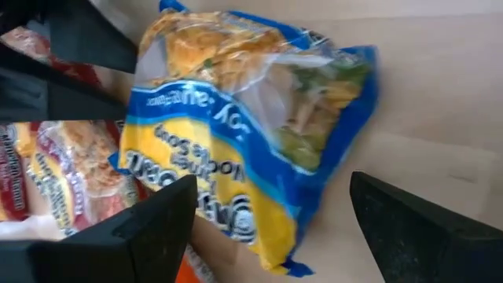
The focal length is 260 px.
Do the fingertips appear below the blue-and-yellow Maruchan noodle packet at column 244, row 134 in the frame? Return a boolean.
True.
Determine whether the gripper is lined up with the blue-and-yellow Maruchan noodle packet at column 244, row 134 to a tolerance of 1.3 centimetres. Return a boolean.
False
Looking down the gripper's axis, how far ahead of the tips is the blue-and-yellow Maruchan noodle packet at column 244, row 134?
6 millimetres forward.
